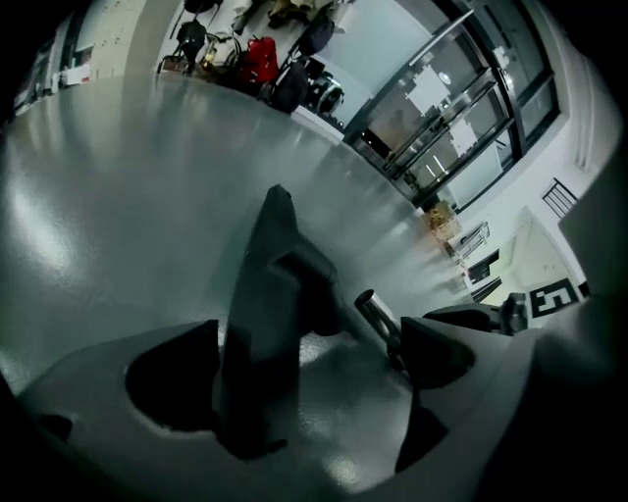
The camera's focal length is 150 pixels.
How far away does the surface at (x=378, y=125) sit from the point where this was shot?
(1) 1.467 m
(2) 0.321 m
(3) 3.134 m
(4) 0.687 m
1
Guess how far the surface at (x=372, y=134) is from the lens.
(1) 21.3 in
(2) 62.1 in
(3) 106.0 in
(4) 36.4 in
2
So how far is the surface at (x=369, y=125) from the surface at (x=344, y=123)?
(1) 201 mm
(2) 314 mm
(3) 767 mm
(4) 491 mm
2
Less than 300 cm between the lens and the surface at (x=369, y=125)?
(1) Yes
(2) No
1
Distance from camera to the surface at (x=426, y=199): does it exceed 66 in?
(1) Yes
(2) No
1
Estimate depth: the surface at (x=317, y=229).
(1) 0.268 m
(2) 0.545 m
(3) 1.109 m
1
